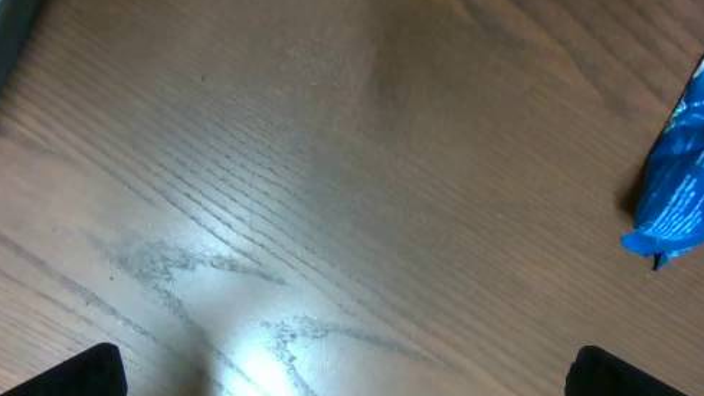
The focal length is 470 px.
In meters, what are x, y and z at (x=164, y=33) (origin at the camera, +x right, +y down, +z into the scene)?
(-0.101, -0.088, 0.250)

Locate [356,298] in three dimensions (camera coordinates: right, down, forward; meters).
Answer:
(0.002, 0.061, 0.283)

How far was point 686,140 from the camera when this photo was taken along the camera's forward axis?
0.871ft

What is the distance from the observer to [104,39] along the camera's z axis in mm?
249

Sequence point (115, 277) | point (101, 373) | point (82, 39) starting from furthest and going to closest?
1. point (115, 277)
2. point (82, 39)
3. point (101, 373)

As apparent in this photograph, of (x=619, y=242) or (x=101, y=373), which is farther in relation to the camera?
(x=619, y=242)

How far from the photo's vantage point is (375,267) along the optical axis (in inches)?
11.03

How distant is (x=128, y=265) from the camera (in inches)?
10.78

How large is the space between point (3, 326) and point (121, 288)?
79mm

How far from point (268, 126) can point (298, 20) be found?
5.9 cm

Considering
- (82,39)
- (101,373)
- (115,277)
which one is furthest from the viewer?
(115,277)

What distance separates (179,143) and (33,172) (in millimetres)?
86

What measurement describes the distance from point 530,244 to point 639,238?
0.060 metres

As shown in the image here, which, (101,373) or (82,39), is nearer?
(101,373)

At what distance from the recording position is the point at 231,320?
0.927 feet

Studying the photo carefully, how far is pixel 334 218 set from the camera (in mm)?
273

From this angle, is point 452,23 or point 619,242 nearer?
point 452,23

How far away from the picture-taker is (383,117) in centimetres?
26.4

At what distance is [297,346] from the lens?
0.288 m

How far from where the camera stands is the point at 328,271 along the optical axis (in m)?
0.279

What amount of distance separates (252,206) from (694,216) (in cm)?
24.5

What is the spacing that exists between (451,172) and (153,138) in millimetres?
170

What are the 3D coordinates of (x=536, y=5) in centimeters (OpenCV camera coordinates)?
(10.0, -10.5, 25.6)
